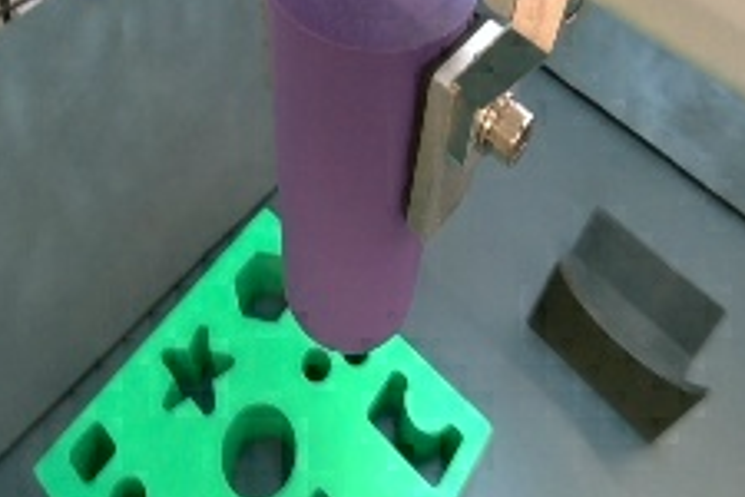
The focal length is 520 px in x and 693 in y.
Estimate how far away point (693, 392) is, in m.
0.356
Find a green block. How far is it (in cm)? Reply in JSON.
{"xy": [259, 455], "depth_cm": 39.6}
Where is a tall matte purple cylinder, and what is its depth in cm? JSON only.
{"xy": [352, 110], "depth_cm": 11.2}
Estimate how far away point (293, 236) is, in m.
0.151
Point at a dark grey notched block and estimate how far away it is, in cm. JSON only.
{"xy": [630, 323], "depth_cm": 45.7}
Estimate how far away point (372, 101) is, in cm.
11.0
